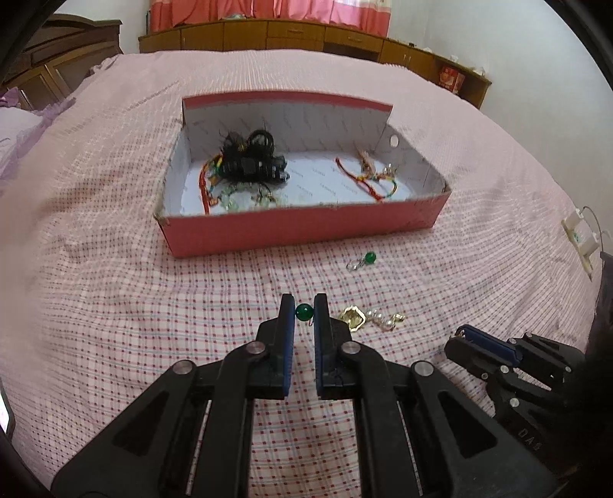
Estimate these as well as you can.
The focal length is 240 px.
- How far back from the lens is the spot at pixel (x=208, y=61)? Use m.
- Approximately 0.657 metres.
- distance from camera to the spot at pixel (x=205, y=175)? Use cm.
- Roughly 24.0 centimetres.
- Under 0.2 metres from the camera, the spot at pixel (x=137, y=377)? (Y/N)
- Y
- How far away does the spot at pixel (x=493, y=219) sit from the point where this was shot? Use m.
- Around 0.270 metres.
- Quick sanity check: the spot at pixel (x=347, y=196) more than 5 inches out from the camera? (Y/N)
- Y
